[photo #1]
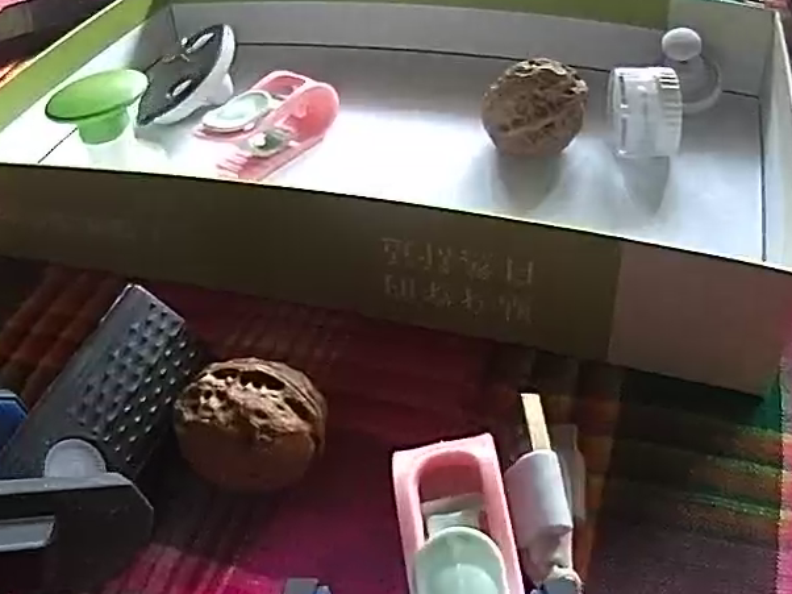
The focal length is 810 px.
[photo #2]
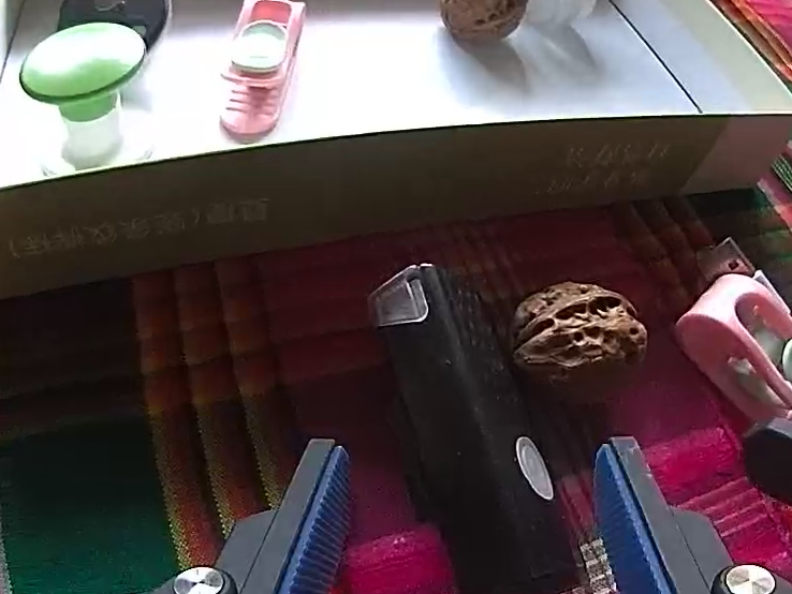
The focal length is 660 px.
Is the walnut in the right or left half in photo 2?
right
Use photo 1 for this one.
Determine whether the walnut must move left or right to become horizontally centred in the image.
right
